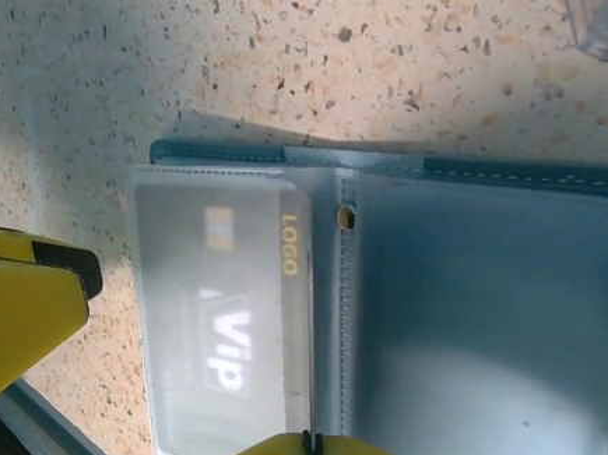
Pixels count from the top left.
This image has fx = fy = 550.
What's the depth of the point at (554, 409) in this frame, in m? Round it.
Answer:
The camera is separated from the point at (554, 409) by 0.10 meters.
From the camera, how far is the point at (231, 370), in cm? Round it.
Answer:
Along the camera's viewing axis, the point at (231, 370) is 16 centimeters out.
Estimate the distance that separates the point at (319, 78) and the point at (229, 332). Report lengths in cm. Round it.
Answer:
The point at (319, 78) and the point at (229, 332) sit about 7 centimeters from each other.
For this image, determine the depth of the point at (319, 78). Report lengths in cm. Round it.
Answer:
The point at (319, 78) is at a depth of 14 centimeters.
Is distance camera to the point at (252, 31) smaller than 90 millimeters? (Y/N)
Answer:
N.
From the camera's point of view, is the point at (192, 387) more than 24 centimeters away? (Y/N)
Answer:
N.
